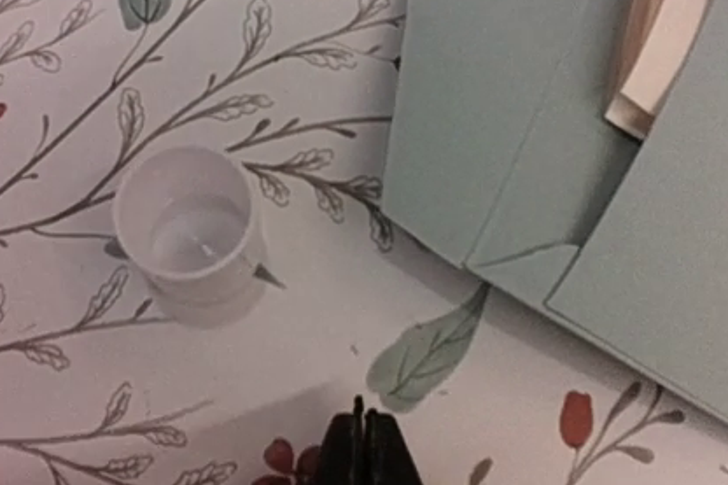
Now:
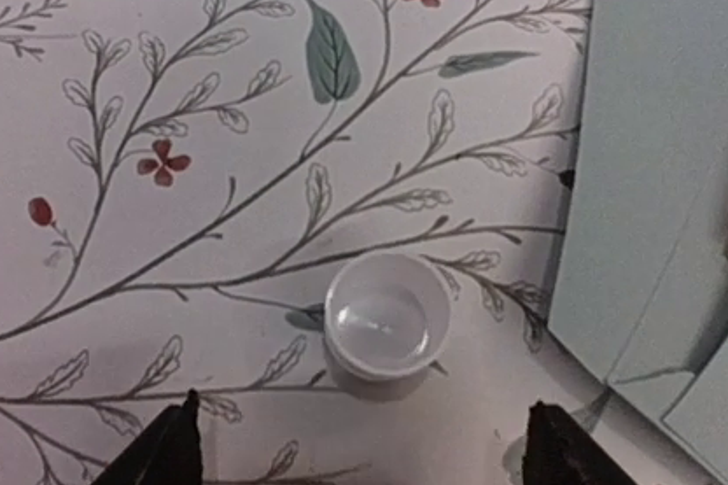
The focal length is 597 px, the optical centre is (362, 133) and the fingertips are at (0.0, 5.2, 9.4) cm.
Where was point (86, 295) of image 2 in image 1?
out of view
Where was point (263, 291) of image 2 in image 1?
[80, 225]
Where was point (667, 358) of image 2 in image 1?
[541, 233]
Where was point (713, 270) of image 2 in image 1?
[588, 135]
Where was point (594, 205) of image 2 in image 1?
[426, 82]
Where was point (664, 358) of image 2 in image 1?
[536, 233]
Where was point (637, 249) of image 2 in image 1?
[488, 121]
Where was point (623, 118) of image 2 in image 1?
out of view
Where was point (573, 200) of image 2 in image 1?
[400, 80]
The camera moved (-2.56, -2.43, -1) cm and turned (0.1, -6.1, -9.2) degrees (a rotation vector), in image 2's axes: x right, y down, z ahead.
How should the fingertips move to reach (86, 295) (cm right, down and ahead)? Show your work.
Match in image 1: out of view, so can't triangulate
Depth ~ 12.1 cm
Right of the camera ~ -6.2 cm
Down from the camera ~ 3.6 cm
Offset = (right, down, depth) - fingertips = (-6.2, 3.6, 12.1) - (0.0, 5.2, 9.4) = (-6.2, -1.6, 2.7) cm
Between the fingers? no
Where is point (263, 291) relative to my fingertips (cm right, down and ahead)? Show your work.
Match in image 1: (80, 225)
Lens distortion: too large to triangulate
Depth ~ 12.6 cm
Right of the camera = (x - centre x) * depth / focal length = (263 - 362) * 12.6 / 597 = -2.1 cm
Down from the camera = (y - centre y) * depth / focal length = (291 - 133) * 12.6 / 597 = 3.3 cm
Offset = (right, down, depth) - fingertips = (-2.1, 3.3, 12.6) - (0.0, 5.2, 9.4) = (-2.1, -1.9, 3.2) cm
Between the fingers? no
